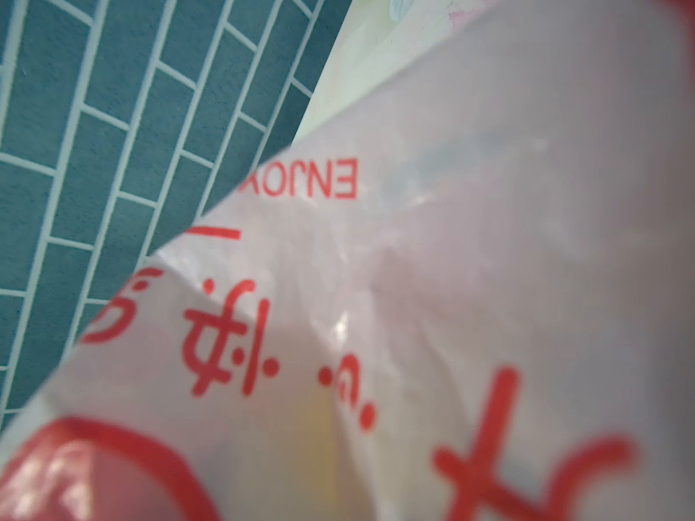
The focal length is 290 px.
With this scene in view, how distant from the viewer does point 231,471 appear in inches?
3.48

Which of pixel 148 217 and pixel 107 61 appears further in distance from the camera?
pixel 148 217

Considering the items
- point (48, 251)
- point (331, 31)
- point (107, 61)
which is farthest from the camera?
point (331, 31)

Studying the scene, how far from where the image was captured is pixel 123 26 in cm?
25.7

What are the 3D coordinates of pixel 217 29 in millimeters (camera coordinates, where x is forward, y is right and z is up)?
(296, -128, 212)

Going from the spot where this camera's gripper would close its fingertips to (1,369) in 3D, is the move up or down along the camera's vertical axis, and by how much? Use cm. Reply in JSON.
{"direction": "down", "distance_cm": 5.6}

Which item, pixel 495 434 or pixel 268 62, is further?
pixel 268 62

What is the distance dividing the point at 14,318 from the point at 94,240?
0.108m

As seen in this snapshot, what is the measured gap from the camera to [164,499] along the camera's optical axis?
0.078m

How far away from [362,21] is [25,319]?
444mm

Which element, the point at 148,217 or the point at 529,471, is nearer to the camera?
the point at 529,471

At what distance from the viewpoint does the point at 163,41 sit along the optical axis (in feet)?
0.904

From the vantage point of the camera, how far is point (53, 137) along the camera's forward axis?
0.852 feet

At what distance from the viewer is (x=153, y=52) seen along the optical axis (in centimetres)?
27.5

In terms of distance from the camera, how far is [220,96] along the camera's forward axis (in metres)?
0.320

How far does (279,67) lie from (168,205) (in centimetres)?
19.5

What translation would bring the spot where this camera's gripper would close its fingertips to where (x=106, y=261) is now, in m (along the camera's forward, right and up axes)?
(0.230, -0.266, 0.053)

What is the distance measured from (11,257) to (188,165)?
0.180 metres

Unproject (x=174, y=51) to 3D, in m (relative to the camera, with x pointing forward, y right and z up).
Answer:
(0.283, -0.163, 0.184)

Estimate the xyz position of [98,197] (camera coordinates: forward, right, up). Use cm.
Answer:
(29.5, -25.0, 5.9)

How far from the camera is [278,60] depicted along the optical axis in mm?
339

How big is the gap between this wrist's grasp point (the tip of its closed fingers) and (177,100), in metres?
0.337

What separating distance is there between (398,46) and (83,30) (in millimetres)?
257

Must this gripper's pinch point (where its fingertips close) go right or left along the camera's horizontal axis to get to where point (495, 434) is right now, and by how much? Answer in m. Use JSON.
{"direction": "right", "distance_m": 0.050}

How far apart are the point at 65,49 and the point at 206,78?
0.350ft

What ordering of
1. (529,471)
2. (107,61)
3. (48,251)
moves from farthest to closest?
(48,251) > (107,61) > (529,471)

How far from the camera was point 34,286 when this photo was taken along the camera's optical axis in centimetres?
29.5
